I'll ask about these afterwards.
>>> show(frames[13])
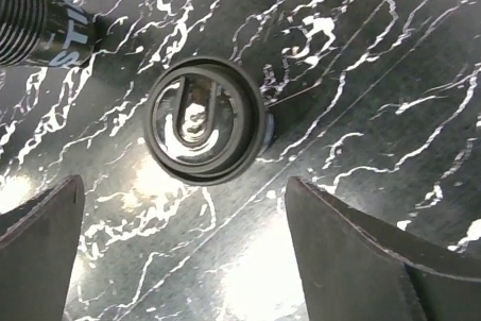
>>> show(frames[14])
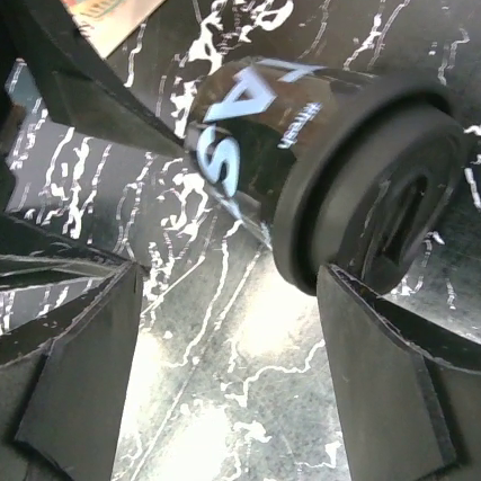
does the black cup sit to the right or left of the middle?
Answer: right
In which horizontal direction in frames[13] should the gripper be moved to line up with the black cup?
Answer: left
